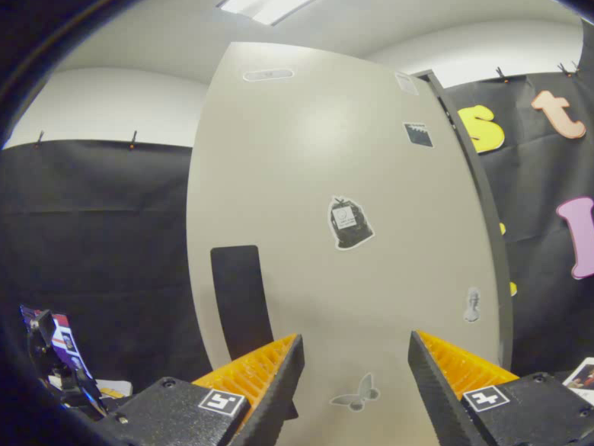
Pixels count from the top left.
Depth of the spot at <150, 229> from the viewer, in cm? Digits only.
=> 95.1
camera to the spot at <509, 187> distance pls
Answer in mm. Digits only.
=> 526
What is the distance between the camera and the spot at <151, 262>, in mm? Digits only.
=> 863
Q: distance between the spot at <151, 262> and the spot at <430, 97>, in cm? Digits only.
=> 106.2
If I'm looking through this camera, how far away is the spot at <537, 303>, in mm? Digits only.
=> 406
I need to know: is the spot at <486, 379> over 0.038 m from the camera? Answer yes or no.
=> yes
